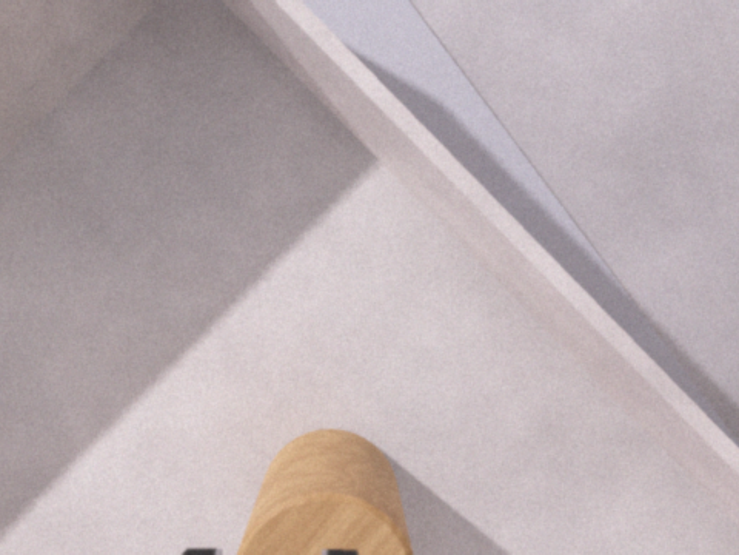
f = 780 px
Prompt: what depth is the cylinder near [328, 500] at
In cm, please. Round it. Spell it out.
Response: Fifteen centimetres

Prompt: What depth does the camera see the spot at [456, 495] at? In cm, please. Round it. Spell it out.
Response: Twenty-one centimetres

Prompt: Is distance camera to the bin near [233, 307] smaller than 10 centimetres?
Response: No

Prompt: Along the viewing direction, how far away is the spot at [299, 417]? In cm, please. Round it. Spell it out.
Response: Twenty-one centimetres

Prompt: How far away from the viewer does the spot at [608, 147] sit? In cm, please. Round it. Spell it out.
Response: Twenty-one centimetres

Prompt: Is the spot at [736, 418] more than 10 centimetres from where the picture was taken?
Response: Yes

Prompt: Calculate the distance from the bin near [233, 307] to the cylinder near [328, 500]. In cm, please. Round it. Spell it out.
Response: Seven centimetres

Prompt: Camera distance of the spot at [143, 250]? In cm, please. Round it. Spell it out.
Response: Twenty centimetres

